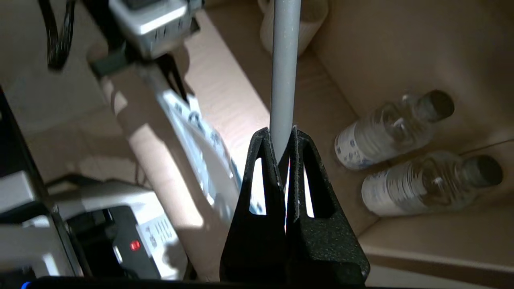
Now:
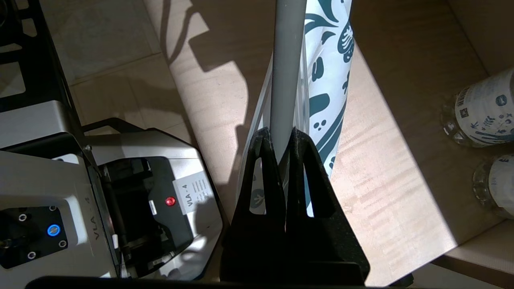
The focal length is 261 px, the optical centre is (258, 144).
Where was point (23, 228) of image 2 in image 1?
out of view
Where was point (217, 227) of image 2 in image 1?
[183, 263]
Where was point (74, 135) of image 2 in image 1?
[43, 201]
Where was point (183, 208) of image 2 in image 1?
[148, 250]
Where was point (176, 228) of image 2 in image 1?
[142, 271]
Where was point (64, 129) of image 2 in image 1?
[33, 197]
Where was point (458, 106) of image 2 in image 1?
[336, 146]
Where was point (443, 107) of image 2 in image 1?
[330, 145]
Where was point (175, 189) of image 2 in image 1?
[138, 233]
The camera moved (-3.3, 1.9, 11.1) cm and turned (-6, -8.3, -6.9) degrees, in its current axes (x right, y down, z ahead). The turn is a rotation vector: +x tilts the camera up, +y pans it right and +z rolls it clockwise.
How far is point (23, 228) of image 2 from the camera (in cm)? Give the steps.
Same point in image 1: out of view, so can't triangulate
Depth ≈ 36.1 cm
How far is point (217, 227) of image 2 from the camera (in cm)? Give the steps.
Same point in image 1: (183, 263)
Lens distortion: small
Corrected for the turn = (183, 263) rotated by (6, 8.3, 6.9) degrees = (213, 221)
Disparity in y = 221 - 227 = -6 px, too small to triangulate
Depth ≈ 73.8 cm
